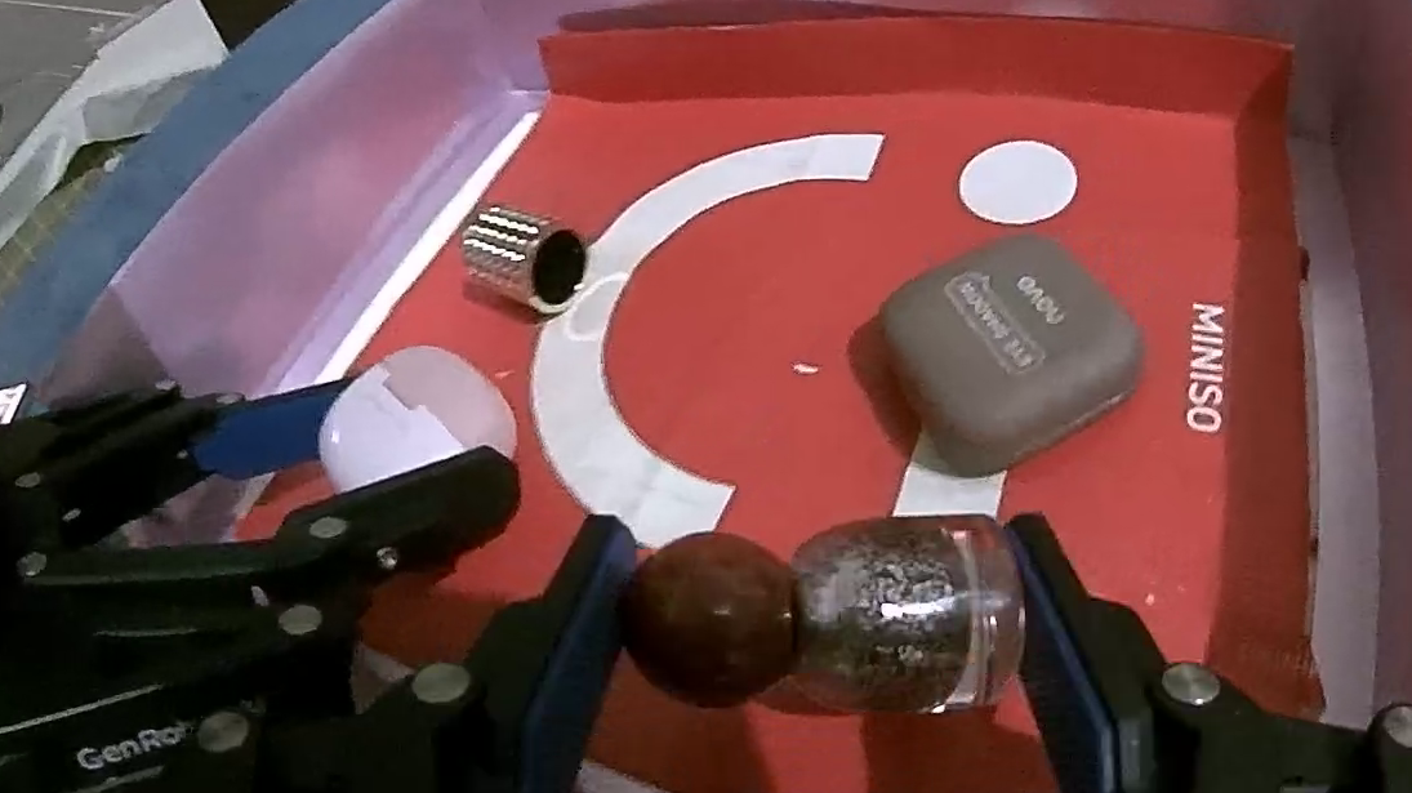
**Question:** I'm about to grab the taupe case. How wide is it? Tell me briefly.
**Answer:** Looks like 48 mm.

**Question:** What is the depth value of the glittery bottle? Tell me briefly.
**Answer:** Estimated at 96 mm.

